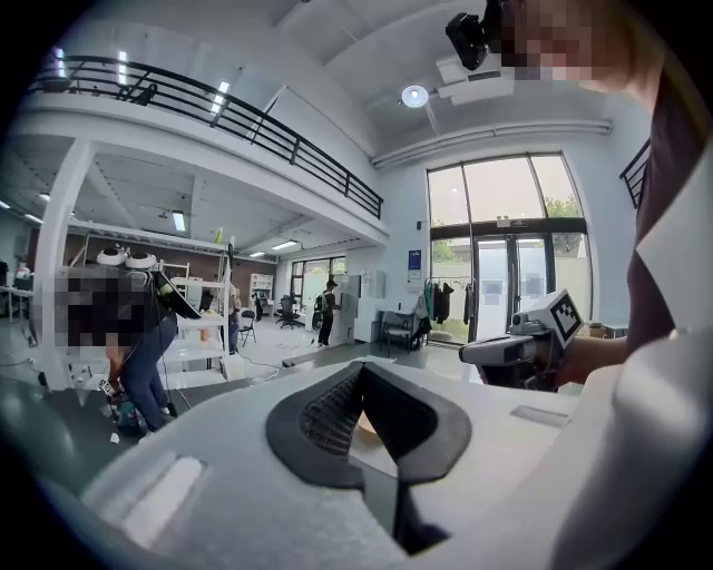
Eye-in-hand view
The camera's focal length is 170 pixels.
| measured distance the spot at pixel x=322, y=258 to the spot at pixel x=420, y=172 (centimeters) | 394 |
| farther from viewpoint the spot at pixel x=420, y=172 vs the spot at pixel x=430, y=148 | spot at pixel x=420, y=172 |
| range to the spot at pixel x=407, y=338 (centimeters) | 315 |
